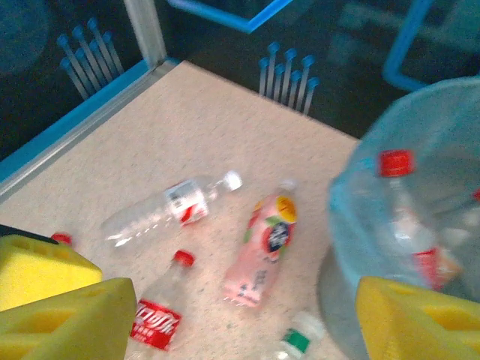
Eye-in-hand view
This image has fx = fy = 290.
Give the Coca-Cola bottle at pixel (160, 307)'s coordinates in the camera frame, in inches, with axes x right, y down, z forward.
-4.0, 6.2, 14.5
